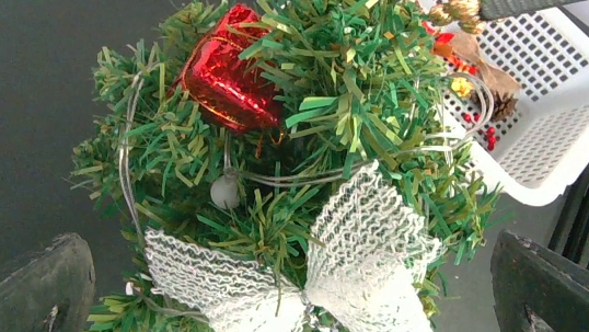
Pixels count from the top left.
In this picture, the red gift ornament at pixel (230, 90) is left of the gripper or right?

left

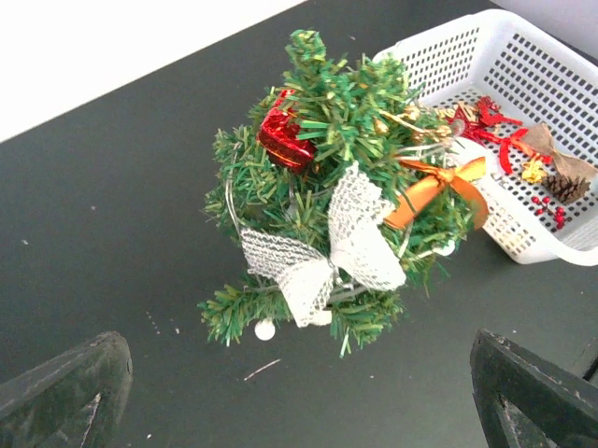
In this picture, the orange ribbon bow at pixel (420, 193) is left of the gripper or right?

right

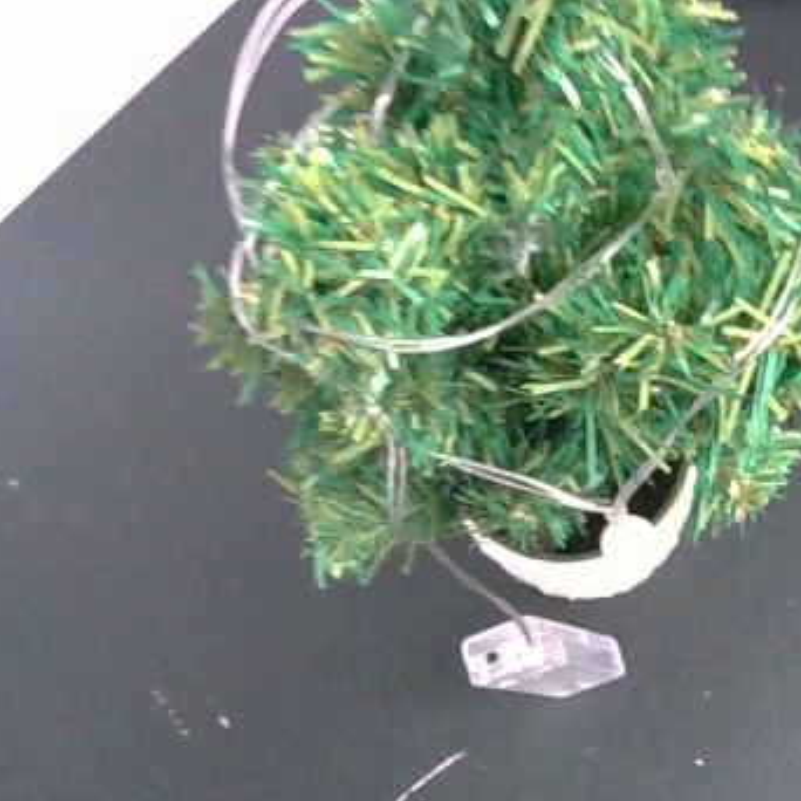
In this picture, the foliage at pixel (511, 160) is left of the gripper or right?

right

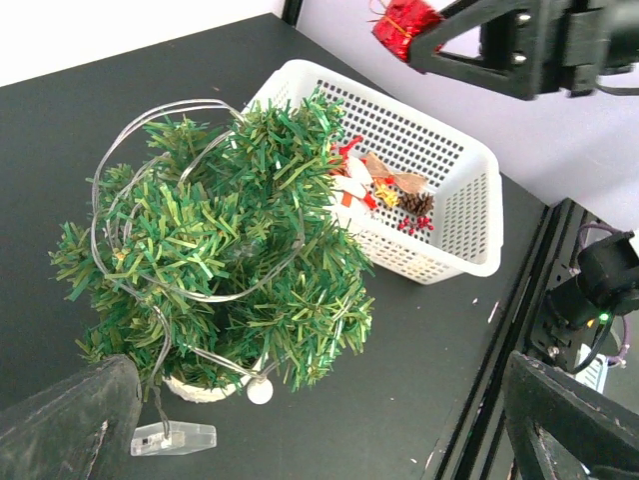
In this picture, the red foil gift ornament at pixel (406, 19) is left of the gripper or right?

right

